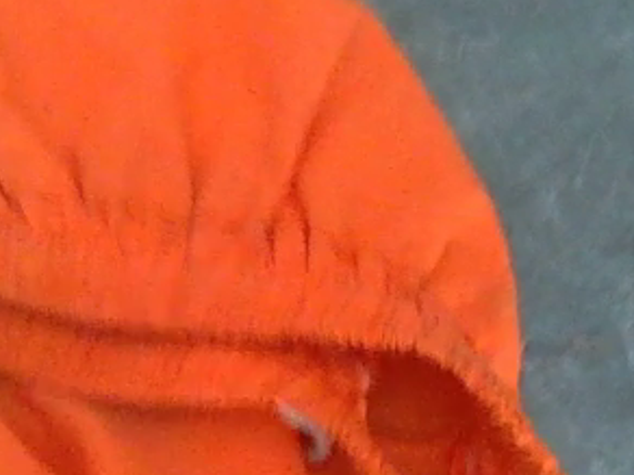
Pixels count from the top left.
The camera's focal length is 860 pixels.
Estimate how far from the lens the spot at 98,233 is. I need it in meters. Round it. 0.27 meters
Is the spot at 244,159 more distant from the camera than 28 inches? no
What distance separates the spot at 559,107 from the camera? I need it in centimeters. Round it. 35 centimeters
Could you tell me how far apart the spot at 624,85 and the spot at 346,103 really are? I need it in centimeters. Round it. 12 centimeters
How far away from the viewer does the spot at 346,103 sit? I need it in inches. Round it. 12 inches
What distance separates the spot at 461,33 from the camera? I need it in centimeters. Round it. 36 centimeters
